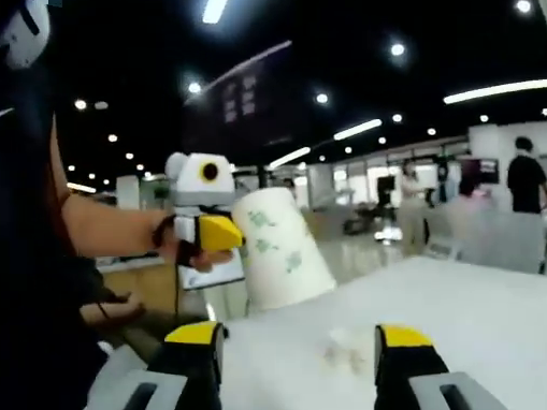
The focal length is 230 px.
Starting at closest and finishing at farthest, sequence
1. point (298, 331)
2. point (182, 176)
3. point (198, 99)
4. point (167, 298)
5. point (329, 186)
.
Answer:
1. point (182, 176)
2. point (298, 331)
3. point (198, 99)
4. point (167, 298)
5. point (329, 186)

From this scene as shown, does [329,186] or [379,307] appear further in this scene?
[329,186]

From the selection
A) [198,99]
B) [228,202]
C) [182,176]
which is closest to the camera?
[182,176]

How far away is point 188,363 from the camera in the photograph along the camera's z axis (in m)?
0.066

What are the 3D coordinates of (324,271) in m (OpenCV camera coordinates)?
(0.034, 0.045, 0.149)

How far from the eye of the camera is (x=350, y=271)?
131.74 inches

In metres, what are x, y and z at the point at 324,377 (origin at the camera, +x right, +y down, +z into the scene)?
(0.095, 0.350, 0.357)

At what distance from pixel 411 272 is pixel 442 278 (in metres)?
0.164

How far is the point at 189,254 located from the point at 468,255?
239.4 centimetres

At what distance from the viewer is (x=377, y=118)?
398.1 cm

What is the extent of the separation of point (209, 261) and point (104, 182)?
6.072 meters

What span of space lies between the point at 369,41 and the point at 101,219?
2.839 metres

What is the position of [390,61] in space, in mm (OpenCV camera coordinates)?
(1439, -1919, 2239)

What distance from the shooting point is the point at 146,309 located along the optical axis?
0.906m

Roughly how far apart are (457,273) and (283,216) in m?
0.986

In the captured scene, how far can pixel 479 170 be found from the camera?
1.905 meters

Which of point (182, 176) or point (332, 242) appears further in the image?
point (332, 242)

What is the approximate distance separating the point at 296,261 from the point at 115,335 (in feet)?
3.228

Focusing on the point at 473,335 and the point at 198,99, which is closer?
the point at 473,335

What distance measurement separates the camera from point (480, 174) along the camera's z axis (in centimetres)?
190.2

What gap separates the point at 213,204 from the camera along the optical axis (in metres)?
0.272

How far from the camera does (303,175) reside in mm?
5657

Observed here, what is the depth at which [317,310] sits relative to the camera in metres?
0.668
